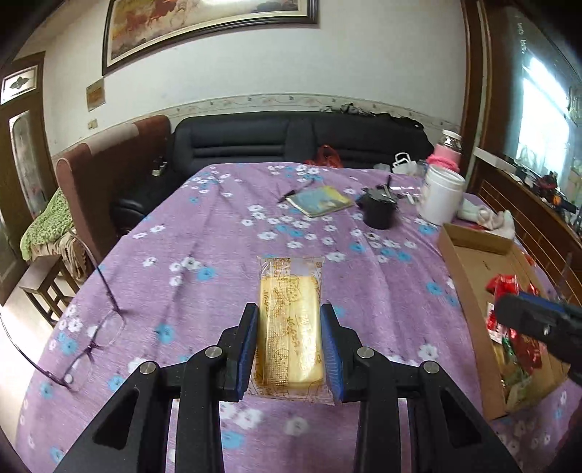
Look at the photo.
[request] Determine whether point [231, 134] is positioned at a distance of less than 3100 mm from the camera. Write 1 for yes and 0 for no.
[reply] 1
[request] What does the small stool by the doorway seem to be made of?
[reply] Wood
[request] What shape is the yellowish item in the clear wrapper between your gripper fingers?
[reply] Oblong, with rounded corners
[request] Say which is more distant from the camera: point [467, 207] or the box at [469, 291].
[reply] Point [467, 207] is the more distant one.
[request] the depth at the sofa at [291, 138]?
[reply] It's roughly 1244 mm from the lens.
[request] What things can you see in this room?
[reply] Table, tablecloth, sofa, stool, framed picture, open box, white tub, wrapped yellowish item
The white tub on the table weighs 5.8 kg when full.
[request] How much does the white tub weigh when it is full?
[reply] 5.8 kg
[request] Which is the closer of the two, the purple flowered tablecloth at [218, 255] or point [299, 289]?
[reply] Point [299, 289] is nearer.
